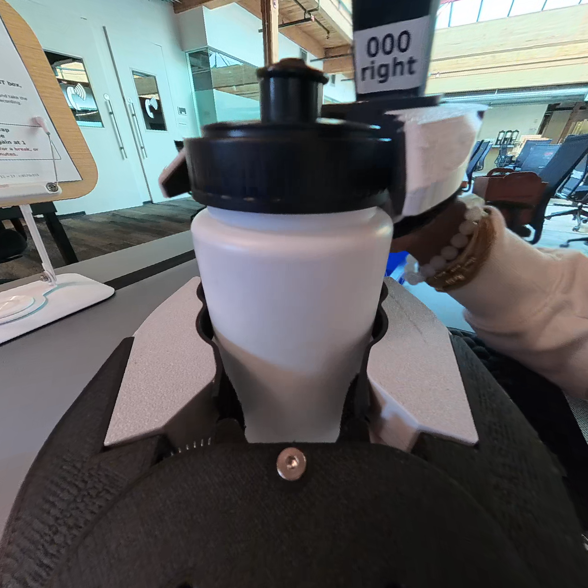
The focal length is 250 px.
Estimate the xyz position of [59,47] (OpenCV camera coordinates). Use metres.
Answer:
(-3.009, -3.174, 3.170)

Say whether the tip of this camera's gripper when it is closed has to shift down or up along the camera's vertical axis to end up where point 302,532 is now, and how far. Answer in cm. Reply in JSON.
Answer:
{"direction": "down", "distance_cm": 4.9}

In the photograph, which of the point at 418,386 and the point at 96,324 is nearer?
the point at 418,386

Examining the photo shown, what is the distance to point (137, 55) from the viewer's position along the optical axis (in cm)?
389.5

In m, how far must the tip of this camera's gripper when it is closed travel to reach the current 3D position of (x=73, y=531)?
0.12

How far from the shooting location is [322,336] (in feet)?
0.26

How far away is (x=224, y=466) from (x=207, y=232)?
5.7 centimetres

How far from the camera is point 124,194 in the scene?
166.22 inches

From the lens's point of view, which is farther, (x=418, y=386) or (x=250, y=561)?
(x=418, y=386)

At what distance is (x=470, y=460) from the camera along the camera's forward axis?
0.175 feet

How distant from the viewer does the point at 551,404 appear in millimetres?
208

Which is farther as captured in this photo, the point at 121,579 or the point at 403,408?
the point at 403,408

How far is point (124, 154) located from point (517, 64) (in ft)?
24.84

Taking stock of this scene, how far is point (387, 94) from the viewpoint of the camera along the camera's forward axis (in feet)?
0.52

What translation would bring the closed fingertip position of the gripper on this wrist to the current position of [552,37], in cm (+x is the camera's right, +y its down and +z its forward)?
(468.7, -462.7, 432.2)

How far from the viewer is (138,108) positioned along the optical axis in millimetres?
4091

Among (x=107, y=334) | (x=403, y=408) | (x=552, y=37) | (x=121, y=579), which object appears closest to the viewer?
(x=121, y=579)

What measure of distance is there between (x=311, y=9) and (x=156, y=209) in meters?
4.75

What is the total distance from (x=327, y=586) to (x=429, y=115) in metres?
0.11

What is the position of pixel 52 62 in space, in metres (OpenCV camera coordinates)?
(-3.085, -2.960, 3.147)

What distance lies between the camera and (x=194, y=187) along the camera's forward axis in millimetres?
70

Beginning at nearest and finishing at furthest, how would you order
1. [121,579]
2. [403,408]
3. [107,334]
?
1. [121,579]
2. [403,408]
3. [107,334]

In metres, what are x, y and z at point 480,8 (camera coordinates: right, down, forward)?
(3.533, -5.429, 4.685)

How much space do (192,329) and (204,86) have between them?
248.78 inches

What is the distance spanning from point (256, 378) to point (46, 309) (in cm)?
43.3

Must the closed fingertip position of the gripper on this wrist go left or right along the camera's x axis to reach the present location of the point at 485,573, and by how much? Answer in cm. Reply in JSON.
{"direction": "right", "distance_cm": 2.9}

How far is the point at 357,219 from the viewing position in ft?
0.22
